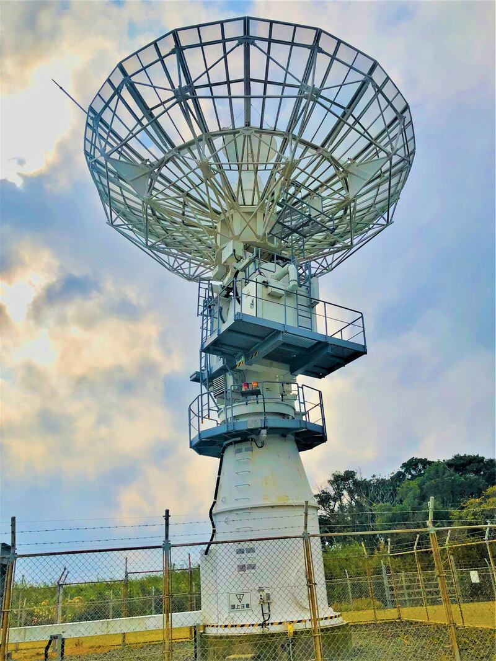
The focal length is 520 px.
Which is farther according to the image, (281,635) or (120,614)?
(120,614)

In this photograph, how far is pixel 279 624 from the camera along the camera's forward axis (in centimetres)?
1327

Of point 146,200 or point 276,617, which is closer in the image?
point 276,617

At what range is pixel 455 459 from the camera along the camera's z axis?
47.8 meters

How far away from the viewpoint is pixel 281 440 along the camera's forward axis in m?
16.2

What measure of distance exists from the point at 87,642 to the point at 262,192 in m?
15.3

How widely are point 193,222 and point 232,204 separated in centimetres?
150

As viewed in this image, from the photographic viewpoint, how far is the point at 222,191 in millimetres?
16953

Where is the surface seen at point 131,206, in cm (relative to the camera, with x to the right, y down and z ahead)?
(-411, -435, 1842)

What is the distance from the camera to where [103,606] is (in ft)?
67.1

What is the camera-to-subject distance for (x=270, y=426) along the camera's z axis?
15.3 m

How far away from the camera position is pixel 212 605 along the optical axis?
14.6m

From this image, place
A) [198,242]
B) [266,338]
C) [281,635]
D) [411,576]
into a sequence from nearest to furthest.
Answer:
[281,635]
[266,338]
[198,242]
[411,576]

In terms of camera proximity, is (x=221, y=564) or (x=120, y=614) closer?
(x=221, y=564)

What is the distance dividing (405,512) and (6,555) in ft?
116

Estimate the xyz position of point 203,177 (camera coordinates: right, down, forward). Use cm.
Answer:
(-131, -451, 1545)

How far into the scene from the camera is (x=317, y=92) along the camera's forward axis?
1398cm

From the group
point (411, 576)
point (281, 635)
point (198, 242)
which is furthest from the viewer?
point (411, 576)

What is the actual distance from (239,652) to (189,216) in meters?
13.2

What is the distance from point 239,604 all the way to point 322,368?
7.36 meters

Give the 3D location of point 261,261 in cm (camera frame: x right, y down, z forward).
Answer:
(43, -221, 1688)

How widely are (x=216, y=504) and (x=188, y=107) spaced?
38.5 ft

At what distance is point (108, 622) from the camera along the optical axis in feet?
34.0
